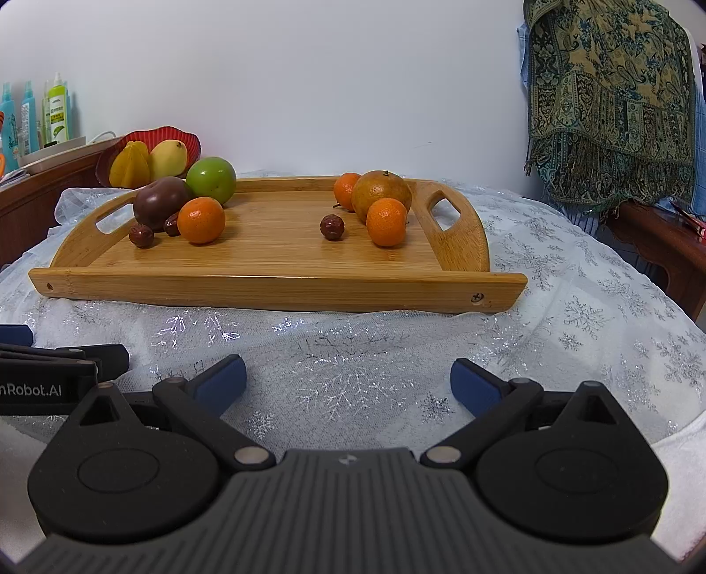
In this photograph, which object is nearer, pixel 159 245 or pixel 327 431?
pixel 327 431

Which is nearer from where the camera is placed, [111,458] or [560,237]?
[111,458]

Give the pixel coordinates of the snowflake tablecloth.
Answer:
[574,318]

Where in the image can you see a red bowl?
(185, 141)

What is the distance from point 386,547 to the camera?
35 millimetres

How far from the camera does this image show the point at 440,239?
0.252 metres

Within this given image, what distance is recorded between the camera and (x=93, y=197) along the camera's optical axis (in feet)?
1.263

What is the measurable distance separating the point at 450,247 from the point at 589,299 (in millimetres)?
127

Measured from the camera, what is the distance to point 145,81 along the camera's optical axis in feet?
1.812

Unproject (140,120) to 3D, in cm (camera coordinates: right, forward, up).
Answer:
(-50.3, 60.1, 38.9)

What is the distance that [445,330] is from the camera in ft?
0.588

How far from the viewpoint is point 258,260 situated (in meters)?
0.232

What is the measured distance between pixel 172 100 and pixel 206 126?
0.114 meters

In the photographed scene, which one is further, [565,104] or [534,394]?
[565,104]

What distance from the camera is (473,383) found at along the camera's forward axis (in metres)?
0.111

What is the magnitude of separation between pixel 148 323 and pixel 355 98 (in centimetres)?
60.5

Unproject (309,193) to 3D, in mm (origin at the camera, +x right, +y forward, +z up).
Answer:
(-50, 390, 109)

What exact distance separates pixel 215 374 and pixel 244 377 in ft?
0.103

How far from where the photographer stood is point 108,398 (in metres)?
0.068

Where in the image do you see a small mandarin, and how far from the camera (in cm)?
(386, 221), 23.6 cm

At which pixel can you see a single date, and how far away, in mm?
(332, 226), 255 mm
